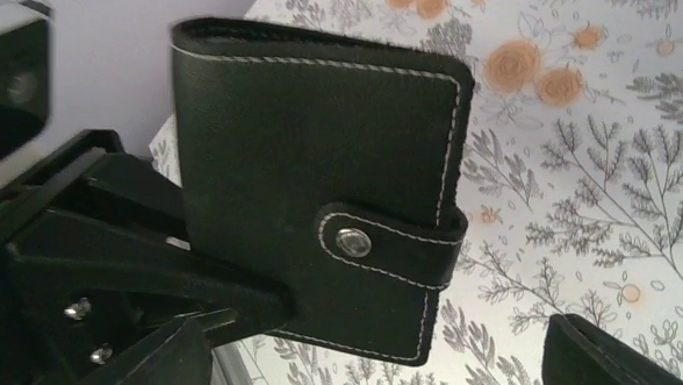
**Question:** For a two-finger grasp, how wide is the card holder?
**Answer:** Around 7.9cm

